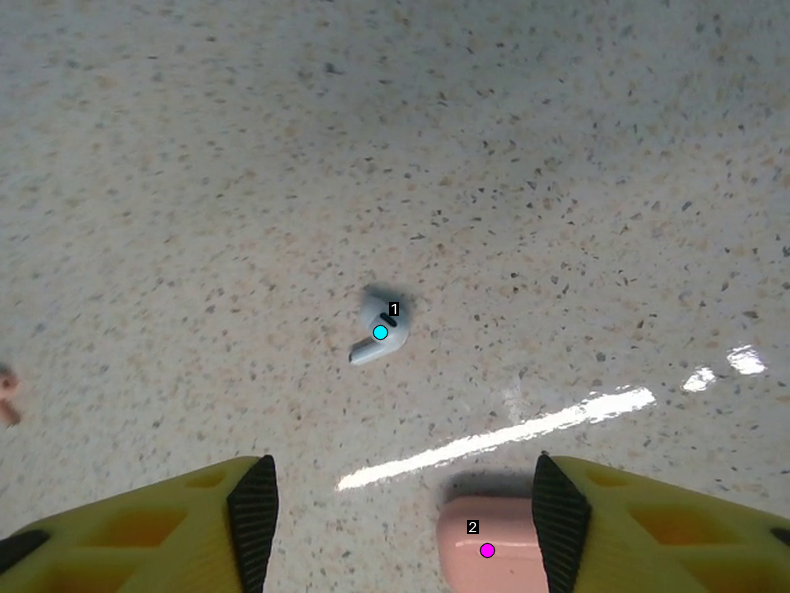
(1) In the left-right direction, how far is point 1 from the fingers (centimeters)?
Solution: left 0.8 cm
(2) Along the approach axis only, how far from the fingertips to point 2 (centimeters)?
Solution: 6.2 cm
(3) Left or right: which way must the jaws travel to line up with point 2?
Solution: right
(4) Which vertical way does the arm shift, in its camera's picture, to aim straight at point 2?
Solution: down
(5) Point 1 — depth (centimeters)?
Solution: 18.5 cm
